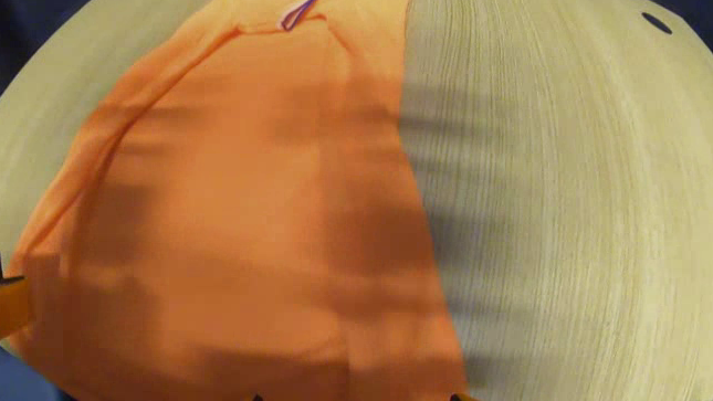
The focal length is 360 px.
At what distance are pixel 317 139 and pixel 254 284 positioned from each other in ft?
0.351

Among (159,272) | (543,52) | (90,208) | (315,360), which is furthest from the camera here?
(543,52)

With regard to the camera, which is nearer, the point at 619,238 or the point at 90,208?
the point at 619,238

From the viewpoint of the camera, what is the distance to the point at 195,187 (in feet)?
0.707

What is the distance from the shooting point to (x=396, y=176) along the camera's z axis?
0.207 metres

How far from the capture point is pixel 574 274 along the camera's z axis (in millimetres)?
175

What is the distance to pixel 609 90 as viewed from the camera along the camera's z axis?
23.6cm

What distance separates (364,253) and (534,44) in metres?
0.256

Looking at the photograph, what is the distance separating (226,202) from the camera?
20.9 centimetres

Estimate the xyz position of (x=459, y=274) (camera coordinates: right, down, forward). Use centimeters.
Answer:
(5.6, 4.4, 18.2)

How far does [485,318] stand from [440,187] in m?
0.088

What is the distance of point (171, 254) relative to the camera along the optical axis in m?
0.198

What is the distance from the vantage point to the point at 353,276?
18.5 cm

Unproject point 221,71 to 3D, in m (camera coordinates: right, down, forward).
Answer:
(-0.106, -0.123, 0.257)

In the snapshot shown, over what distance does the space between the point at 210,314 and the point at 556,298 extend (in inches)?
7.82

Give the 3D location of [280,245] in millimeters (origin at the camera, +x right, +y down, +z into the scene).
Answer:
(-43, 28, 195)

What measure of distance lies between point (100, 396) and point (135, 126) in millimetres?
231

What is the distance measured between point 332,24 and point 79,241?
0.278m

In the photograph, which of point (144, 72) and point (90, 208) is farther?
point (144, 72)

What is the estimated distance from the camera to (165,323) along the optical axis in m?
0.181

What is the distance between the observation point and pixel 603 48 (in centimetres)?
26.5

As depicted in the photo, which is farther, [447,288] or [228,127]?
[228,127]

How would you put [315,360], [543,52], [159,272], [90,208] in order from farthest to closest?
[543,52], [90,208], [159,272], [315,360]
